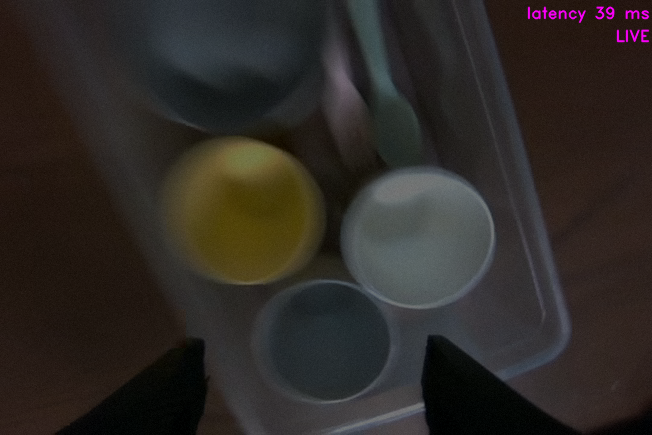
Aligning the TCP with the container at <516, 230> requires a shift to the right.
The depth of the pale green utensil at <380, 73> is 28.6 centimetres.
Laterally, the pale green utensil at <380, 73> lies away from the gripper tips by 5.5 centimetres to the right.
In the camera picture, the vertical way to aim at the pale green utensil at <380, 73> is up.
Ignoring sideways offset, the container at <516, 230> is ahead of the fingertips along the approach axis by 20.2 centimetres.
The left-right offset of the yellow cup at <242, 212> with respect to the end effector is 3.9 centimetres to the left.
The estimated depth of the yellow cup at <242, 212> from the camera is 24.5 centimetres.
